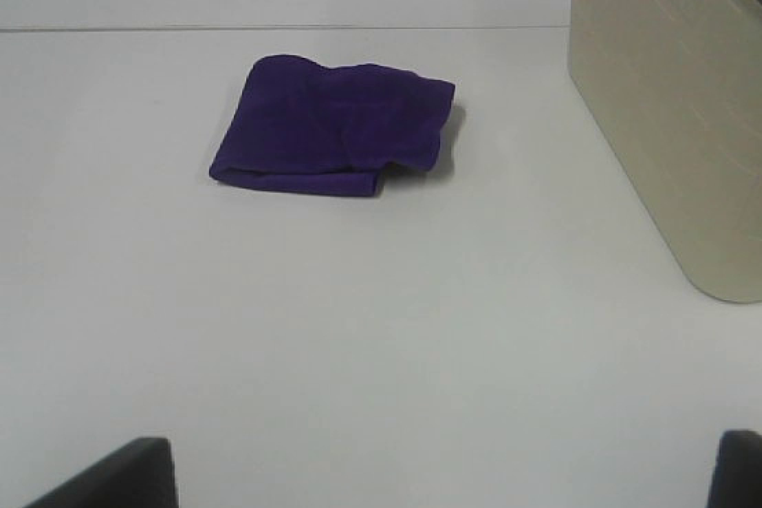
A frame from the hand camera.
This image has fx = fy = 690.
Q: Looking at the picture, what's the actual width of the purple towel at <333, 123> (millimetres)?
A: About 167 millimetres.
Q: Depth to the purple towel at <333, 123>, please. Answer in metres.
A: About 0.543 metres.
